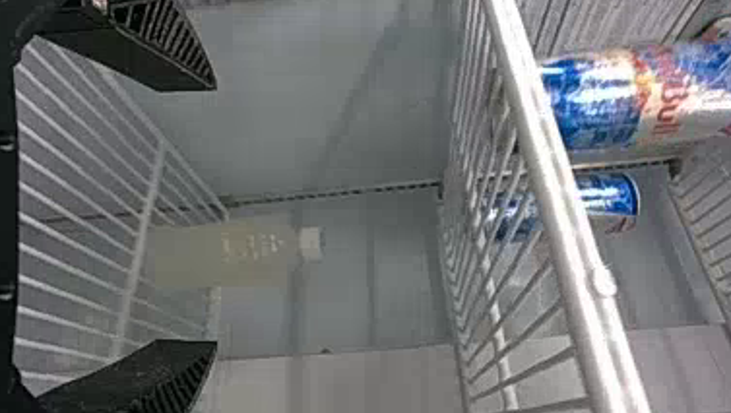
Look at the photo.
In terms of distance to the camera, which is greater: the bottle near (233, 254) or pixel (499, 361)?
bottle near (233, 254)
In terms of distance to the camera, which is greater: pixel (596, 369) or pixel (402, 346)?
pixel (402, 346)
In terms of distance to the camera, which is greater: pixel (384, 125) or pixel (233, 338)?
pixel (233, 338)
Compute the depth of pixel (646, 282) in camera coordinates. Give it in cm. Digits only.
48.3
